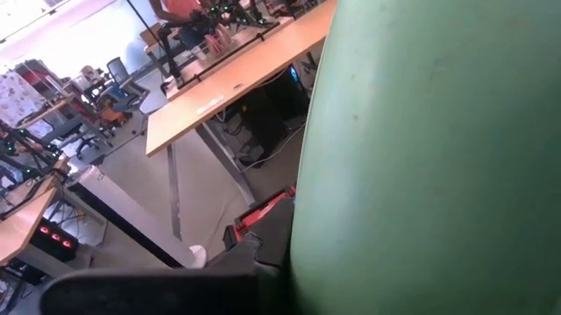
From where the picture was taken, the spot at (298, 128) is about 257.7 cm away.
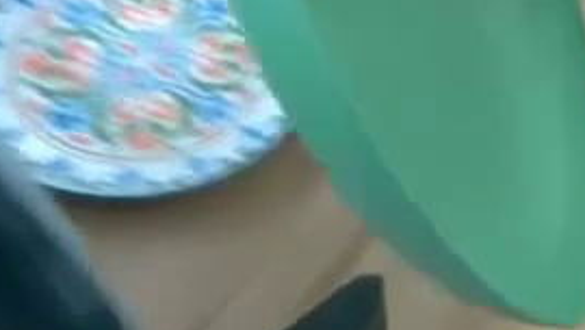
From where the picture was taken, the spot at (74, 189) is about 38.2 cm away.
